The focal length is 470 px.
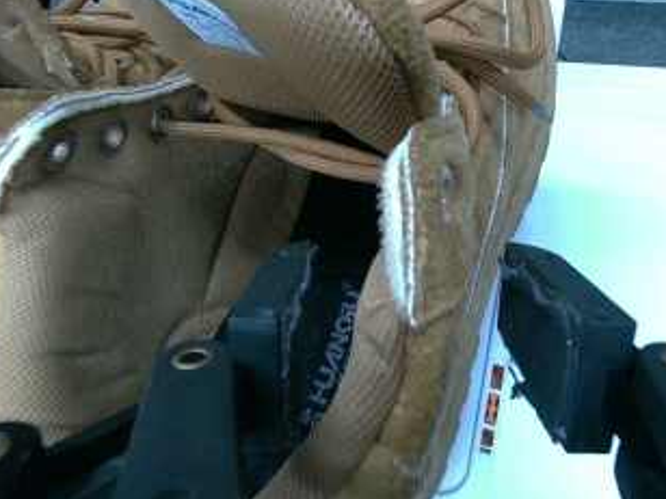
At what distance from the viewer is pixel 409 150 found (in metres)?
0.06

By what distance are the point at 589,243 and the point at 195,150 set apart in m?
0.31

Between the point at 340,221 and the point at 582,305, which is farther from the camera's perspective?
the point at 340,221

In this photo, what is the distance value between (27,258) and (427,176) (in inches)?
3.31

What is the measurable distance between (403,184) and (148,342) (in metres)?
0.10

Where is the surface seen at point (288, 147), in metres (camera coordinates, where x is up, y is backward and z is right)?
(0.026, -0.121, -0.011)

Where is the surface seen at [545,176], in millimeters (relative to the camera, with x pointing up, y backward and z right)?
(59, -366, 172)

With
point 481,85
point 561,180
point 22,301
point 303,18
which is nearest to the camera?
point 303,18

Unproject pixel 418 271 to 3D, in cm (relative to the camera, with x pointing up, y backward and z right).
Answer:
(-0.3, -6.1, 1.1)

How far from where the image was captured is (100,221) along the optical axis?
11.4 cm

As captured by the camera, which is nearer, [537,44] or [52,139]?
[52,139]

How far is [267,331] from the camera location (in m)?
0.07

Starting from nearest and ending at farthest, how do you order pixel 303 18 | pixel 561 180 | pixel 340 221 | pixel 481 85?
pixel 303 18, pixel 481 85, pixel 340 221, pixel 561 180

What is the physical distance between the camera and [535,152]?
0.18 metres

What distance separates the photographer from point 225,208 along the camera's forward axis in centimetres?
16.8

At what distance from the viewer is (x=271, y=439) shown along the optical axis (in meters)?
0.07

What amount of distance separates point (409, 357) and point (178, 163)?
0.10 metres

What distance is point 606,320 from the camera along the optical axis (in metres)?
0.07

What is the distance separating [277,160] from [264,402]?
4.89 inches

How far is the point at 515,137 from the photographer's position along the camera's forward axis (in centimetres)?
15.7

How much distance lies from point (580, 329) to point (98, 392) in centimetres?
10.3

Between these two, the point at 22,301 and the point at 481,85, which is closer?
the point at 22,301

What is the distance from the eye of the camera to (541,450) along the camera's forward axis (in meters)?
0.33
